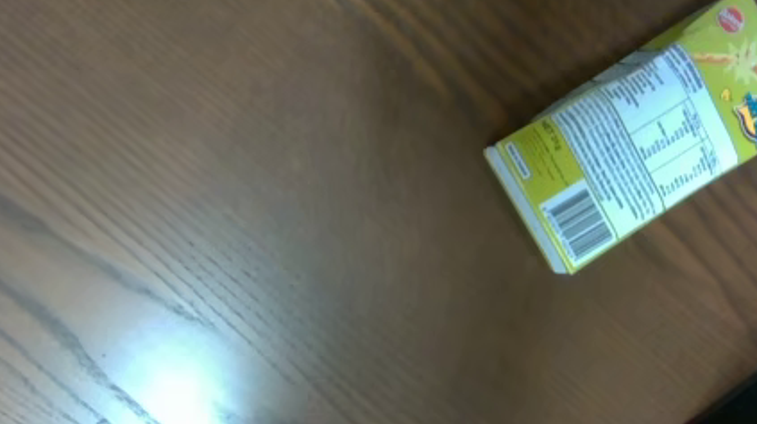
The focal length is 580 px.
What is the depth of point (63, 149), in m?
0.32
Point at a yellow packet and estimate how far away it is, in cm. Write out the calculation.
Pixel: (695, 104)
Opposite edges: (611, 68), (690, 192)
Size in pixels = √((690 - 611)² + (192 - 68)²) = 147 px
Physical size ≈ 7.5 cm
Depth = focal length × physical size / size in pixels = 580 × 7.5 / 147 = 29.6 cm
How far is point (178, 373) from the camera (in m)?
0.34
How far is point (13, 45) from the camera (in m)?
0.31
